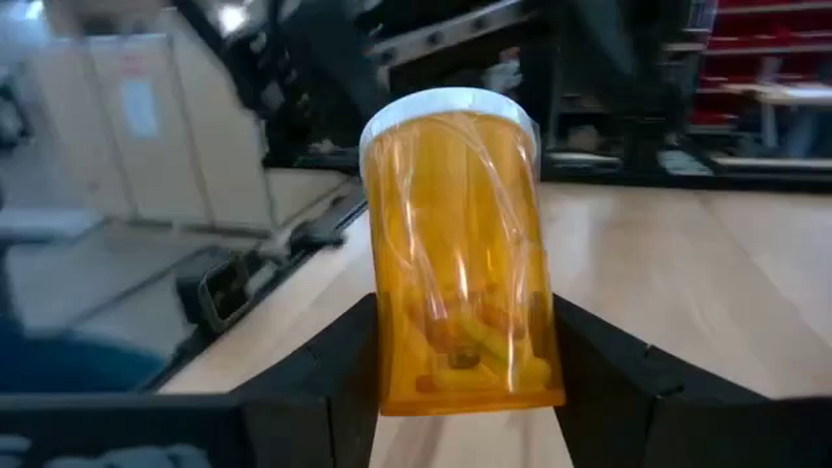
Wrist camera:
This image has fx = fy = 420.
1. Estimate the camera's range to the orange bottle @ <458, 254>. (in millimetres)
86 millimetres
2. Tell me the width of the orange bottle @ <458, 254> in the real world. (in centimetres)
3.7 centimetres
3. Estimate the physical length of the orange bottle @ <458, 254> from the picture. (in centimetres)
6.8 centimetres
